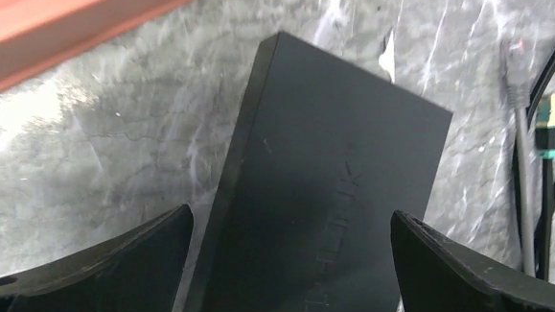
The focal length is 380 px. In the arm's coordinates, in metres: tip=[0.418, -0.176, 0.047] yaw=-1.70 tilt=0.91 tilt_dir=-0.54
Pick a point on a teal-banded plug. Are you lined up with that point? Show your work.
Teal-banded plug: pixel (549, 118)
Spot straight below the gripper: (284, 215)
Offset right in the picture ≈ 0.195 m
Offset up in the picture ≈ 0.049 m
Picture right, in the arm's axes = (cos(yaw), sin(yaw)) = (cos(-1.70), sin(-1.70)) = (-0.129, -0.992)
Picture up, in the arm's axes = (-sin(yaw), cos(yaw)) = (0.992, -0.129)
Move = offset right · picture right + offset up · picture up = 0.195 · (-0.129, -0.992) + 0.049 · (0.992, -0.129) = (0.023, -0.200) m
Goal = tip + move = (0.418, -0.176) + (0.023, -0.200) = (0.441, -0.376) m
Length of the move = √(0.023² + (-0.200)²) = 0.201 m
Lined up (within 0.02 m)? 0.201 ≥ 0.02, so no
